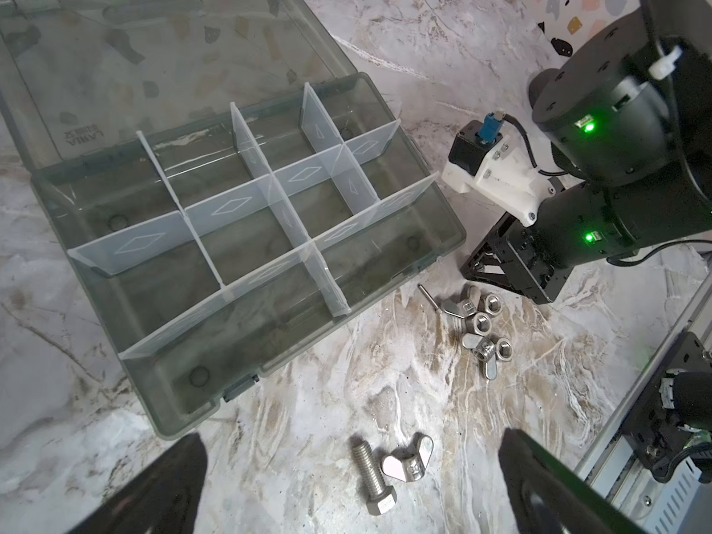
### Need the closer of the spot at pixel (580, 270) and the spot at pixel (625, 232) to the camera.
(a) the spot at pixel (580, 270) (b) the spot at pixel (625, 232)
(b)

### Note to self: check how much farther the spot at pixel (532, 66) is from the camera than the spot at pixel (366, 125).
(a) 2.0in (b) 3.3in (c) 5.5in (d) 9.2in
(c)

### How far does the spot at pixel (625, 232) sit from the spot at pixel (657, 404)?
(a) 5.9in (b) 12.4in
(b)

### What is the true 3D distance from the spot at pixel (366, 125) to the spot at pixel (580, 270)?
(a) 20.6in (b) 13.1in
(b)

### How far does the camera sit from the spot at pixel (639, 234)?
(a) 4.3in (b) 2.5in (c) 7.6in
(c)

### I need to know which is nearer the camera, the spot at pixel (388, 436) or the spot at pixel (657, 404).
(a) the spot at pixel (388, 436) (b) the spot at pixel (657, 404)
(a)

